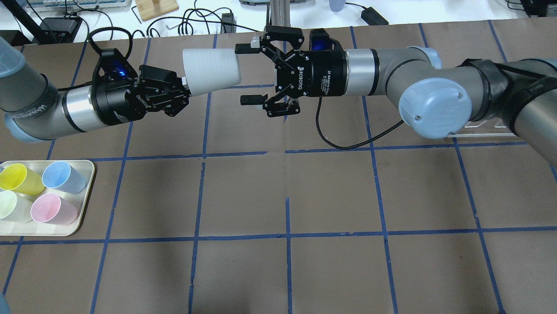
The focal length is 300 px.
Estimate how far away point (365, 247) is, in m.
0.77
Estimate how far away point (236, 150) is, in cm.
89.7
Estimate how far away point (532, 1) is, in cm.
110.5
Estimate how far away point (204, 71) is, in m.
0.48
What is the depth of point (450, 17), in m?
1.16
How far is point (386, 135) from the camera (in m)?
0.89
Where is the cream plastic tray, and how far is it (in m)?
(86, 168), 0.896 m
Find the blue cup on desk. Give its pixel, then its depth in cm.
(336, 5), 118.7 cm
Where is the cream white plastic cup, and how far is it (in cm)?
(16, 206), 78.2 cm
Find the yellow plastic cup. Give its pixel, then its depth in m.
(15, 177), 0.841 m
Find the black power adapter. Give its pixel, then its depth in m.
(372, 17), 1.153 m
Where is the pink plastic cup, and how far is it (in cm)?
(48, 207), 81.3 cm
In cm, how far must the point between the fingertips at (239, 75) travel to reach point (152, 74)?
13.9
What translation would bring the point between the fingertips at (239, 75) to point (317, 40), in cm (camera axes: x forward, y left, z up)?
3.3, -13.4, 7.0
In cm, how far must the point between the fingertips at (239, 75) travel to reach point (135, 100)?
18.7
